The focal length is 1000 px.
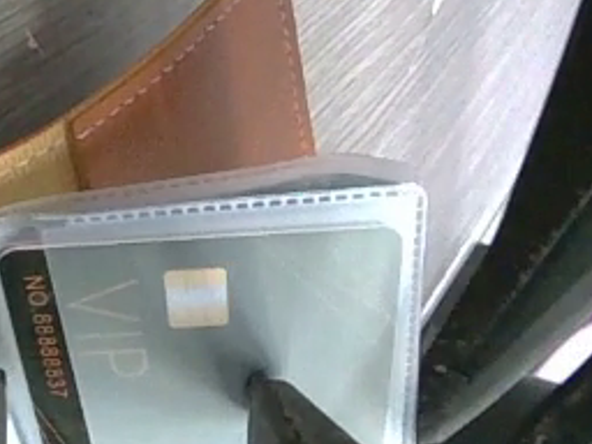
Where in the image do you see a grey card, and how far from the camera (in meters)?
[174, 385], 0.144 meters

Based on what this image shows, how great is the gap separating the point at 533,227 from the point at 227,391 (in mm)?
48

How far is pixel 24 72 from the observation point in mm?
148

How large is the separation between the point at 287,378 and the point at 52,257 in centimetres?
3.8

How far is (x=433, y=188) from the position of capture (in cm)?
40.8

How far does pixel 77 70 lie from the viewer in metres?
0.160

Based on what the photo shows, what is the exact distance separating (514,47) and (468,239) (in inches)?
3.62

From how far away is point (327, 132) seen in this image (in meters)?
0.279

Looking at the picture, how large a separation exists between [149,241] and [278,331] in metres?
0.023

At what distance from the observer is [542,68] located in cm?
56.2

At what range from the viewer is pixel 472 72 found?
0.415 meters

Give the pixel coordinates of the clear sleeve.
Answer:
(197, 206)

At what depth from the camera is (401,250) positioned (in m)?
0.133

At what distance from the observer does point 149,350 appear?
14.1 cm

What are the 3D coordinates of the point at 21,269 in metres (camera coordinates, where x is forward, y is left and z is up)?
(0.132, 0.037, -0.006)

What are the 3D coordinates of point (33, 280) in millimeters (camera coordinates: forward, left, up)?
(133, 36, -8)
